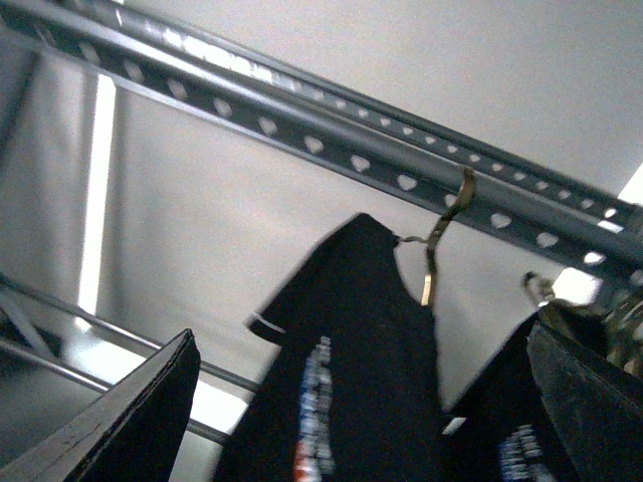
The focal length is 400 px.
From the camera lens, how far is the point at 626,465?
2.89 inches

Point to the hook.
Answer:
[440,230]

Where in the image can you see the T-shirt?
[352, 363]

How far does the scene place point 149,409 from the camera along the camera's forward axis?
2.99 inches

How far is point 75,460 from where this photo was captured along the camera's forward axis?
6.1 cm

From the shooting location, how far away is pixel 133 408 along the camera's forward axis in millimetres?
72

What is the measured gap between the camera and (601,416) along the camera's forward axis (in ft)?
0.26

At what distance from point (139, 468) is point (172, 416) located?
1.2 cm

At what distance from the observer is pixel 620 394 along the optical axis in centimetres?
7.4

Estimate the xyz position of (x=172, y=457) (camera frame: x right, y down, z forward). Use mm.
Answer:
(-33, 46, 86)

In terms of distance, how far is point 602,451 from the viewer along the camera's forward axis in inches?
3.08

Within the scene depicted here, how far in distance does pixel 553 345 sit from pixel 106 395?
96 mm

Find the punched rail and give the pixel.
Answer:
(352,151)

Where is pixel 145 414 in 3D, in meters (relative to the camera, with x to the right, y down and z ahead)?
(-0.033, 0.032, 0.075)

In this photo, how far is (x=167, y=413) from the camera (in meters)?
0.08
